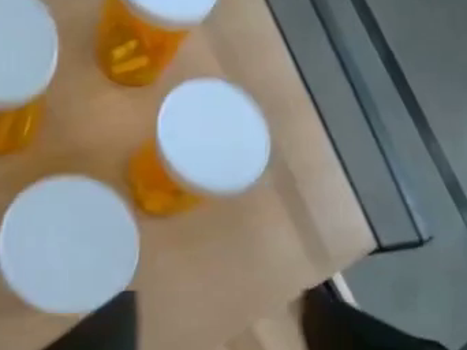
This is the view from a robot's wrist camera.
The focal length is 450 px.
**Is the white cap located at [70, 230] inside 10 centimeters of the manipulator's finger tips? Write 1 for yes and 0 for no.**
1

